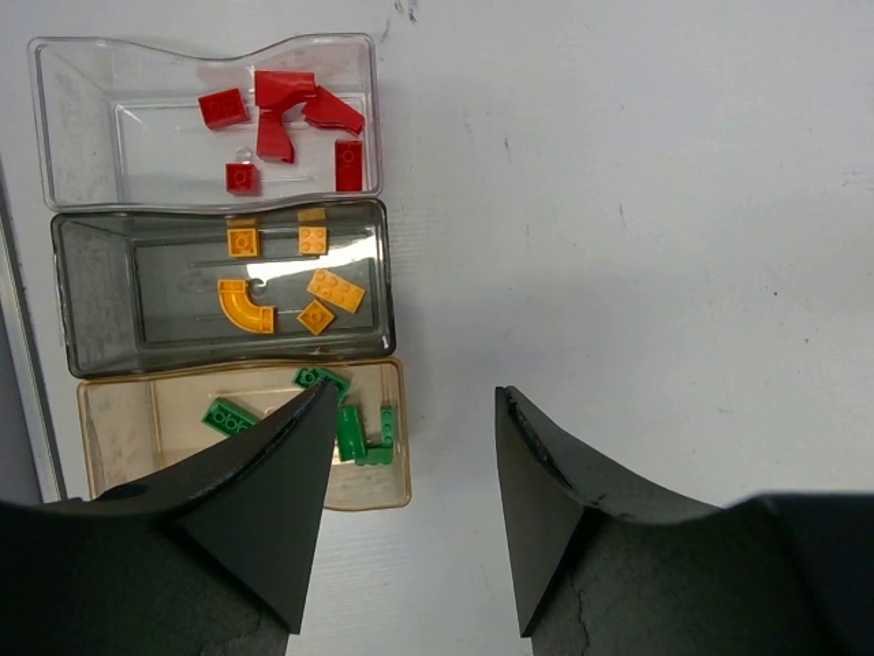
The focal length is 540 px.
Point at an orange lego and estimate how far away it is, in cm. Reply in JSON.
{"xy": [325, 286], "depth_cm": 32.4}
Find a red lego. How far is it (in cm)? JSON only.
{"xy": [223, 108], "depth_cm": 30.8}
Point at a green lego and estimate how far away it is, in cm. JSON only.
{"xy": [226, 417], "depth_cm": 32.3}
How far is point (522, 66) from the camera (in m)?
0.334
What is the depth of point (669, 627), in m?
0.050
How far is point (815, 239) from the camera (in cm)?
36.4
